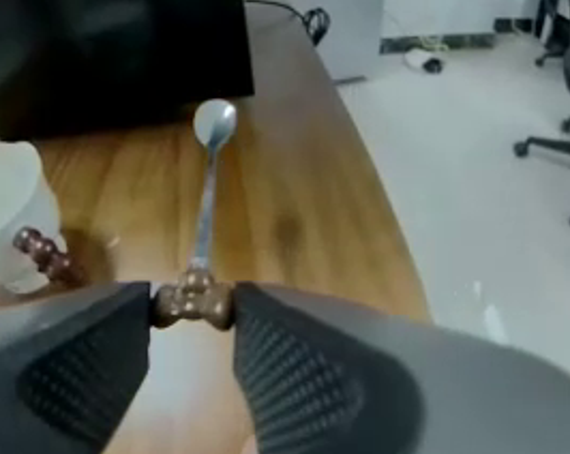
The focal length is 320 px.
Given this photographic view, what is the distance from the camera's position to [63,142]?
0.311 meters

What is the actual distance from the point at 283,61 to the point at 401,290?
32.6cm

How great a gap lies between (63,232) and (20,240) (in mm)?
104

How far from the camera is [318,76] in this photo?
1.223 ft

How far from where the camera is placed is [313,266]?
230 mm

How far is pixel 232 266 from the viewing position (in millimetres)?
229

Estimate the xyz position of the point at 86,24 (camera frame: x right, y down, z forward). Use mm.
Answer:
(-175, -179, 213)

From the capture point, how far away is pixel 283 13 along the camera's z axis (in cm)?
52.0

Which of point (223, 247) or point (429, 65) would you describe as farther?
point (429, 65)

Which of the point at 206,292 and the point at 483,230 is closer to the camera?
the point at 206,292

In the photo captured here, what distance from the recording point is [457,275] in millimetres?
1072

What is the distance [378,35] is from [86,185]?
5.463 feet

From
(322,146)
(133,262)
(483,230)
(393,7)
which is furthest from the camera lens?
(393,7)

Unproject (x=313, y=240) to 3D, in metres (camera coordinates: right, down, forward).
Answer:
(0.021, 0.010, 0.241)

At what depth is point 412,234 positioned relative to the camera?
116.1cm

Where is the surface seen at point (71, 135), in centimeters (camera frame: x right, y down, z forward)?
(-25.3, -9.9, 31.8)

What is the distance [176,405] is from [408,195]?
3.984 ft

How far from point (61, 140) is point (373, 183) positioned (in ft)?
1.133

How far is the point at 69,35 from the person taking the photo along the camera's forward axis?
21.7 centimetres

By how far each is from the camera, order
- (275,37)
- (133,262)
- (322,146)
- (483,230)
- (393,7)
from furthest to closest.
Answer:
(393,7), (483,230), (275,37), (322,146), (133,262)

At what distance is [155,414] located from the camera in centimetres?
17.0

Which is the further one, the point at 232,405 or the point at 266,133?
the point at 266,133

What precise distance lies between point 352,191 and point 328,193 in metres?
0.019
